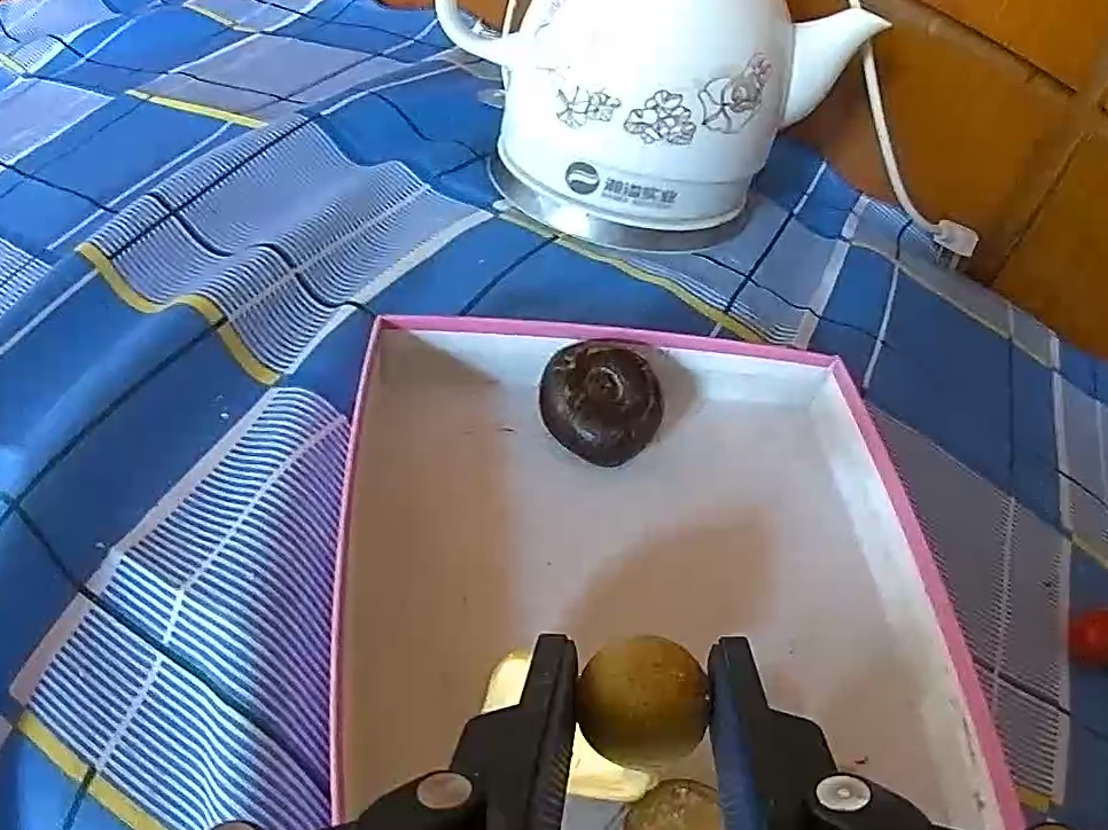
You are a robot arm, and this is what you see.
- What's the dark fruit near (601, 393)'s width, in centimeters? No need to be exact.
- 4 cm
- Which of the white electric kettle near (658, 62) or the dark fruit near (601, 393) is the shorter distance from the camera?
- The dark fruit
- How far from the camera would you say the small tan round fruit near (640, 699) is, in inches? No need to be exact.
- 4 in
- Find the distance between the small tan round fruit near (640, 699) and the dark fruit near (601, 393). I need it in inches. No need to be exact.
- 6 in
